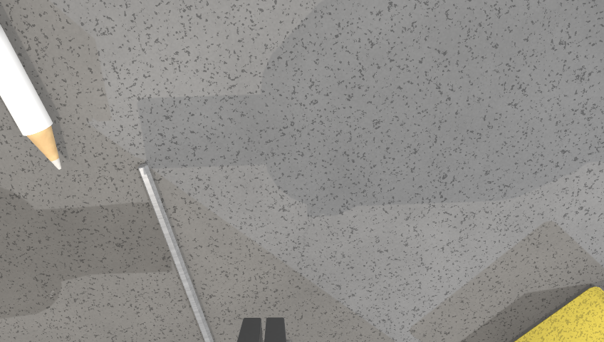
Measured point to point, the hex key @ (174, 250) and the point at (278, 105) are 61 mm apart.
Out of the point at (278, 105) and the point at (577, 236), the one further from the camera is the point at (577, 236).
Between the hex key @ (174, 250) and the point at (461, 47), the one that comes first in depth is the point at (461, 47).
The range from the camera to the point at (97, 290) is 183 mm.
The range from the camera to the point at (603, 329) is 174 mm.
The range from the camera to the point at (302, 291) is 186 mm.
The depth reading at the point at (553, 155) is 164 mm.
